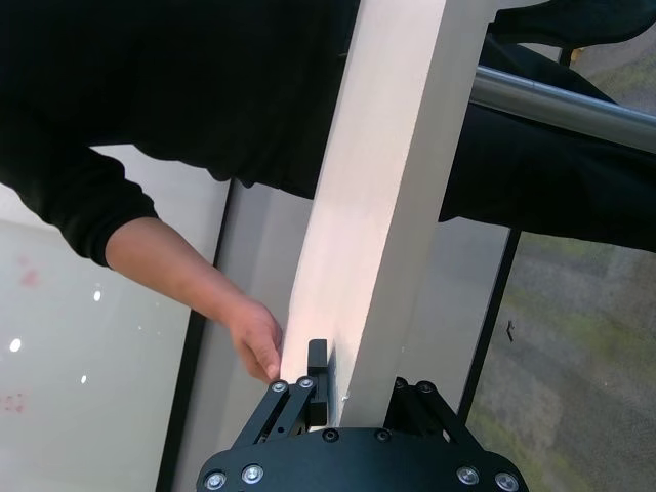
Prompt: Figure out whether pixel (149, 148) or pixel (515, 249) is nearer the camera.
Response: It's pixel (149, 148).

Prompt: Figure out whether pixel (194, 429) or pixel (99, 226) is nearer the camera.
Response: It's pixel (99, 226).

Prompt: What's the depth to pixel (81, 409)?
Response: Close to 1.32 m.

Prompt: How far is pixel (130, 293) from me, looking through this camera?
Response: Estimated at 1.28 m.

